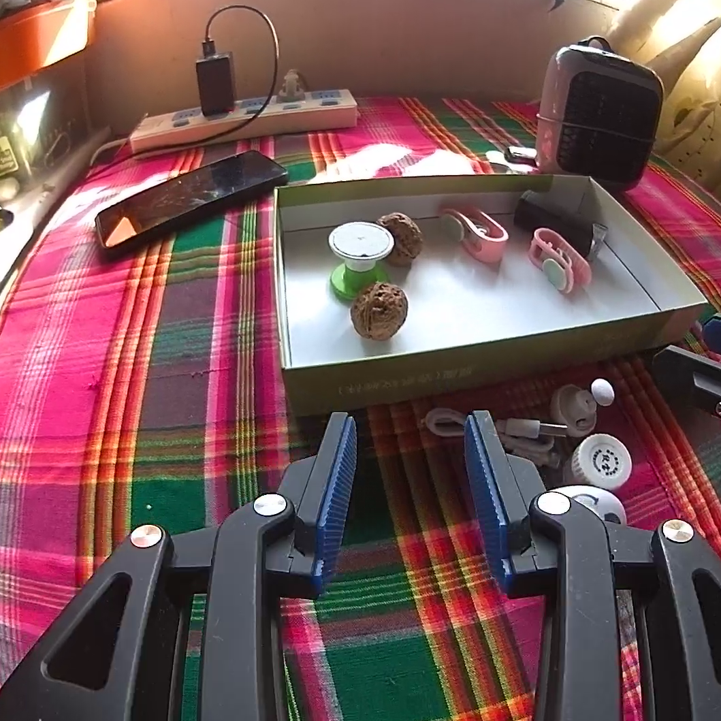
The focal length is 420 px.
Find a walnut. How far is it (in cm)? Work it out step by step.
Location: (380, 307)
Edge pixels: (379, 282), (379, 340)
Span in pixels = 340 - 282 = 58 px
Physical span: about 2.8 cm
Distance from the camera = focal length * physical span / span in pixels = 420 * 2.8 / 58 = 20.3 cm
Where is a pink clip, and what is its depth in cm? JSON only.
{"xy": [562, 264], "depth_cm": 24.9}
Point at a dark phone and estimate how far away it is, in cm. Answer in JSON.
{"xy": [171, 205], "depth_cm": 27.6}
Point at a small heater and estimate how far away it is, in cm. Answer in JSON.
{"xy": [599, 101], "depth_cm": 30.2}
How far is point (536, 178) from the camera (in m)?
0.292
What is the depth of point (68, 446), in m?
0.150
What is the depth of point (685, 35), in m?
0.416
